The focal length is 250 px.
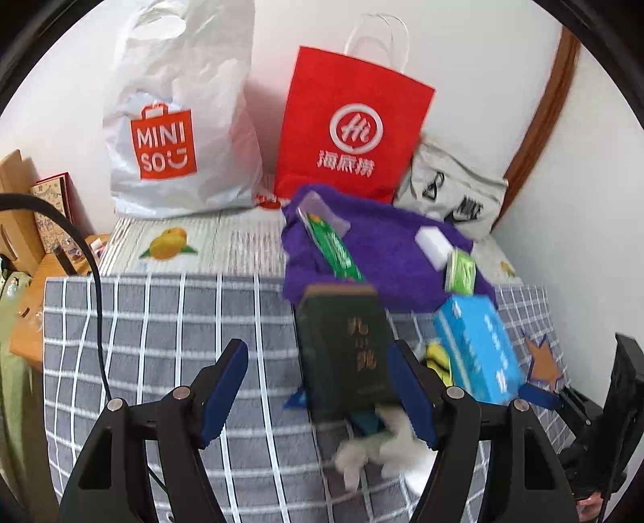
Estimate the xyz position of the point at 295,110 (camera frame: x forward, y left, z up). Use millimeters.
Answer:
(305, 33, 254)

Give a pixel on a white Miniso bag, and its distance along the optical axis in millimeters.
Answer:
(177,120), 201 millimeters

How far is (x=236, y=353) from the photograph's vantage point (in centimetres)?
9.7

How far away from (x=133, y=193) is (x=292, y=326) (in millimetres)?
298

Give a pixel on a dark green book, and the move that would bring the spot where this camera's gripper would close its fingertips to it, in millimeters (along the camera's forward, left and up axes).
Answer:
[347,349], offset (72, -25, -24)

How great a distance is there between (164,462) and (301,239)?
0.962 feet

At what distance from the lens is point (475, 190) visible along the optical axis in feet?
1.473

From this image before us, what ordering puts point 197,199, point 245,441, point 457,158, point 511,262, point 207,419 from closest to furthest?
point 207,419 < point 245,441 < point 197,199 < point 457,158 < point 511,262

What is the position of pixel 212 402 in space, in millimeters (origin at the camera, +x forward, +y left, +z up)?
(70, 35, -41)

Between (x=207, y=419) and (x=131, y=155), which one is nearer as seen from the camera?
(x=207, y=419)

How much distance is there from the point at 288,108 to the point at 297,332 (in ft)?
1.038

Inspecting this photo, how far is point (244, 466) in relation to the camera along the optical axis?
16.5cm

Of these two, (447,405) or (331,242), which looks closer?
(447,405)

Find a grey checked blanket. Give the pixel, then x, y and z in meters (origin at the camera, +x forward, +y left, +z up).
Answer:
(160, 342), at (0.213, 0.163, -0.065)

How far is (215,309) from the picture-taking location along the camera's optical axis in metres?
0.249

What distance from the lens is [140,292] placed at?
22.5 centimetres

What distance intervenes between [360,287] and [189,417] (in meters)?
0.211

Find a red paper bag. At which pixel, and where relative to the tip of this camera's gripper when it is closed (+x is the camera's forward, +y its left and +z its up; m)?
[349, 124], offset (0.197, -0.050, 0.276)

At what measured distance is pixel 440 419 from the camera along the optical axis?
6.5cm

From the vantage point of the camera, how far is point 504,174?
23.60 inches

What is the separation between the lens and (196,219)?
0.342 metres
